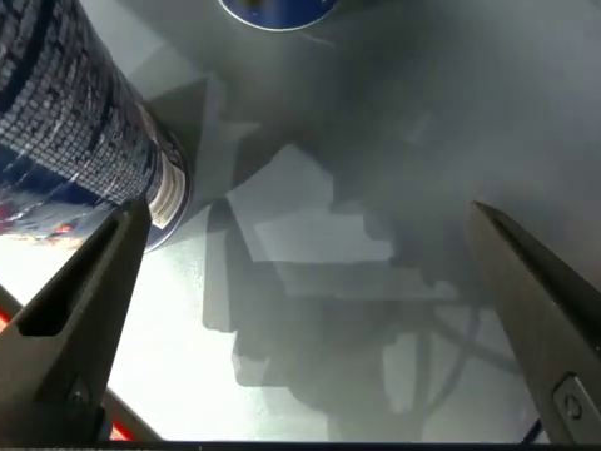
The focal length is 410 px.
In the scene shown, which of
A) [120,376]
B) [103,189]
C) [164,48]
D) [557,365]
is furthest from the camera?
[164,48]

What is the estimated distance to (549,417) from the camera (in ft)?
0.286

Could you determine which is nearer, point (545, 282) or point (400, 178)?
point (545, 282)

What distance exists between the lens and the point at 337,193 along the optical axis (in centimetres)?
21.6

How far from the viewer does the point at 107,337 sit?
0.297 feet

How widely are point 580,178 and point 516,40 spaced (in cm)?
8.8

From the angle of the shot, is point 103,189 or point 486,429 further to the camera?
point 486,429

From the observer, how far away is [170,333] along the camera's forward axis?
19.2cm

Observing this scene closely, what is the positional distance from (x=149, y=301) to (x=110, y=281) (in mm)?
106

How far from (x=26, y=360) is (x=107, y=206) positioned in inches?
2.74

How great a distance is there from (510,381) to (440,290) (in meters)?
0.056

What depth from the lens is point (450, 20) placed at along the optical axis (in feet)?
0.793

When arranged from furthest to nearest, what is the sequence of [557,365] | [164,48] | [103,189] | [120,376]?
[164,48]
[120,376]
[103,189]
[557,365]

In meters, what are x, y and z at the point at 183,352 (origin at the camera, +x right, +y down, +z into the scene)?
(-0.056, 0.060, 0.191)

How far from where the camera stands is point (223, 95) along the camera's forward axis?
21.8 centimetres

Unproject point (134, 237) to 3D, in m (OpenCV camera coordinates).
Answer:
(-0.046, 0.003, 0.112)

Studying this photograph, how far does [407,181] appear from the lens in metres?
0.221

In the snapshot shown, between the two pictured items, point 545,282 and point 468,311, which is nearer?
point 545,282

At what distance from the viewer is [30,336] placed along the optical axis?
0.250 feet

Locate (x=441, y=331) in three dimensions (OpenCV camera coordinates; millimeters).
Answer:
(70, 53, 209)

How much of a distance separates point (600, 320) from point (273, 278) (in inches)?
5.52

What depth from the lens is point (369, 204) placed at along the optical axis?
0.711 feet

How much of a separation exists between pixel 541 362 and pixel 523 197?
0.161 m
